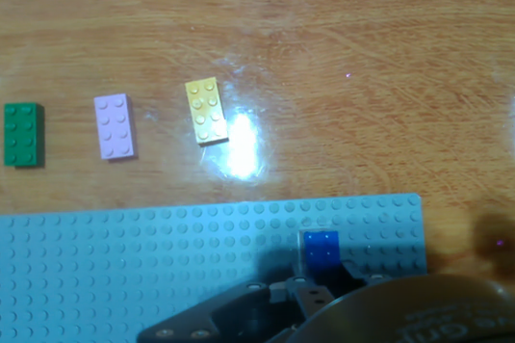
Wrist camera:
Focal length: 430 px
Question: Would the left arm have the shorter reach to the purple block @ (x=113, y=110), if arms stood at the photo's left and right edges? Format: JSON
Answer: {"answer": "yes"}

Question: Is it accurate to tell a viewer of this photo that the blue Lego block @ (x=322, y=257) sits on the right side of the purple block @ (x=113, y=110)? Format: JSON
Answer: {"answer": "yes"}

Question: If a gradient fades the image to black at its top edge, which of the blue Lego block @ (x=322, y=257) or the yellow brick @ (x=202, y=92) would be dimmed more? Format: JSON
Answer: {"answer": "the yellow brick"}

